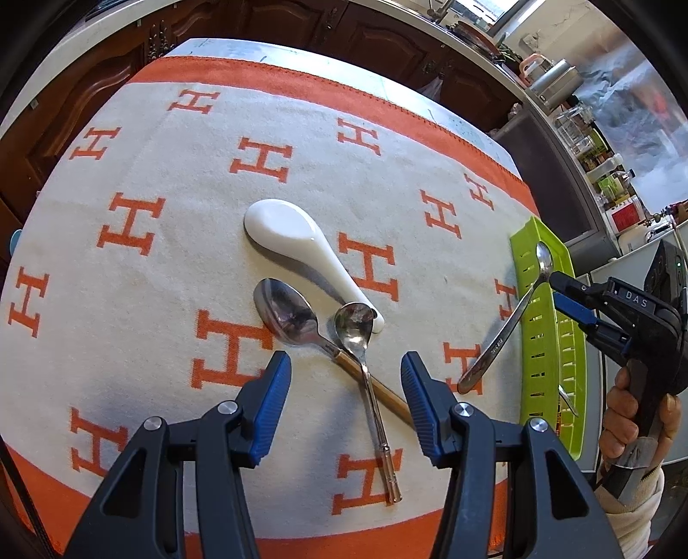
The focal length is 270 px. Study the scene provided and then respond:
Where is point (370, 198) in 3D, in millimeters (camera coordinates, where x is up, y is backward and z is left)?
(78, -212, -23)

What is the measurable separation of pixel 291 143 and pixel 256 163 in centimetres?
4.1

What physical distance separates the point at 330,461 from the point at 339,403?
0.125 feet

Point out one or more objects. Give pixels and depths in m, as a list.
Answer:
- smaller all-steel spoon [355, 331]: 0.160 m
- wooden handle [385, 395]: 0.158 m
- glossy white ceramic soup spoon [297, 245]: 0.155 m

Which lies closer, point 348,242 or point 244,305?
point 244,305

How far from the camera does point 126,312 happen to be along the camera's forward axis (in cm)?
11.7

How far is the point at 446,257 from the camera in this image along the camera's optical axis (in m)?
0.226

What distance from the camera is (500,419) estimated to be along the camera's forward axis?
7.72 inches

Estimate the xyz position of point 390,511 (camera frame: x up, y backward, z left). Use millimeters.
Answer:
(-154, -136, -34)

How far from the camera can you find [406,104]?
1.045 ft

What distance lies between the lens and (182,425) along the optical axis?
0.068 m

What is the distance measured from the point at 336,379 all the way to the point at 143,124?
271 mm

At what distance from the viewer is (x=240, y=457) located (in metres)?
0.062

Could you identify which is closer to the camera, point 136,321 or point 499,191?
point 136,321

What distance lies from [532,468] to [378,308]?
0.473 ft

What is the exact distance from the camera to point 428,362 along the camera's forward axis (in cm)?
18.4

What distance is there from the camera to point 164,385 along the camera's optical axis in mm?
116

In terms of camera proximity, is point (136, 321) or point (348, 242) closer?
point (136, 321)
